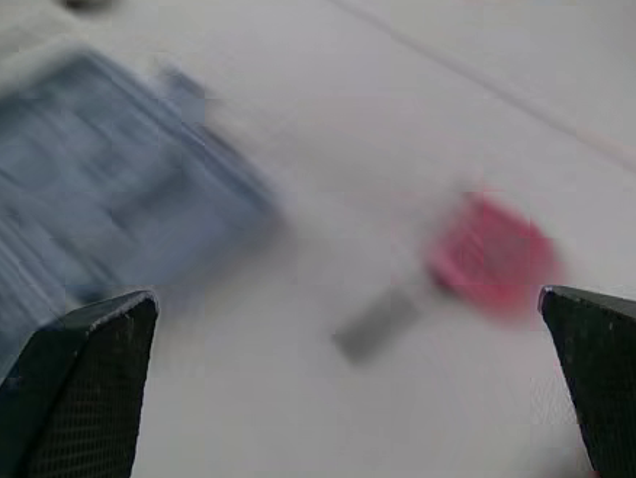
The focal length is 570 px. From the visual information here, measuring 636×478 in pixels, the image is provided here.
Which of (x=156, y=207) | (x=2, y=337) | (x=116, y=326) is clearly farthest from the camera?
(x=156, y=207)

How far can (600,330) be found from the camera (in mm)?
85

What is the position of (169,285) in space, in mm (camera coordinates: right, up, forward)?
(-73, -23, 275)

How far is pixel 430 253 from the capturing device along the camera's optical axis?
30.6 cm

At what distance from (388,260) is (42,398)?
24.9 cm

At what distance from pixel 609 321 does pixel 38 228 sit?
28.6 centimetres

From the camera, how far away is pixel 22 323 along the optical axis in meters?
0.260

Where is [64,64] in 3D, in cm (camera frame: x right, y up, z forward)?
(-16.7, 11.4, 37.0)

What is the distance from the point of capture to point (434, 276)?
0.297 m

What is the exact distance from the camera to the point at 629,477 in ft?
0.251

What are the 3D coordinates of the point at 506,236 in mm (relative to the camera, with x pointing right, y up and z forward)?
(97, 1, 297)

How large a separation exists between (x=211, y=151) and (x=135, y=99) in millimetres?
72

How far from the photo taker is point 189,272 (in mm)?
280

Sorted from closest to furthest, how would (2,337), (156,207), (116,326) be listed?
(116,326) → (2,337) → (156,207)

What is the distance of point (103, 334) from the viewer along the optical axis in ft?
0.252

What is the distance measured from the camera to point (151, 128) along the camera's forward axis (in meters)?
0.343

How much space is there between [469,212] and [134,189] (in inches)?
7.29

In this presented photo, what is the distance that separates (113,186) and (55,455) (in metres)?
0.273

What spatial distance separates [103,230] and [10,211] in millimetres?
56

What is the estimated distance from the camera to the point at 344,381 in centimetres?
26.1

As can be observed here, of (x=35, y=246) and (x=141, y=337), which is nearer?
(x=141, y=337)

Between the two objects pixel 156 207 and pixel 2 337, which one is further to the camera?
pixel 156 207
